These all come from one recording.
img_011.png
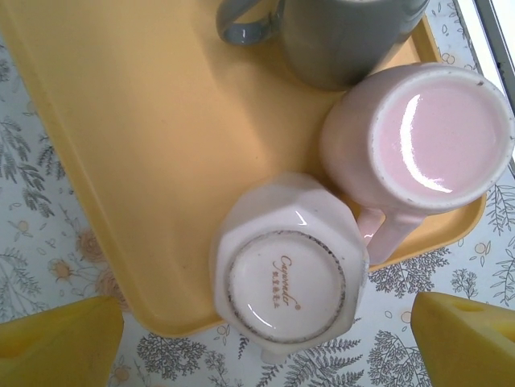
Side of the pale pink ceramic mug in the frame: right.
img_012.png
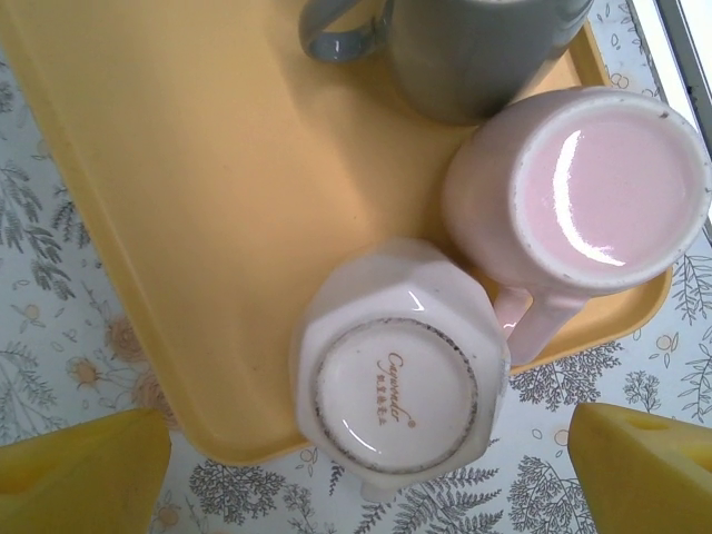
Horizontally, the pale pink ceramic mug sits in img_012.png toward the right.
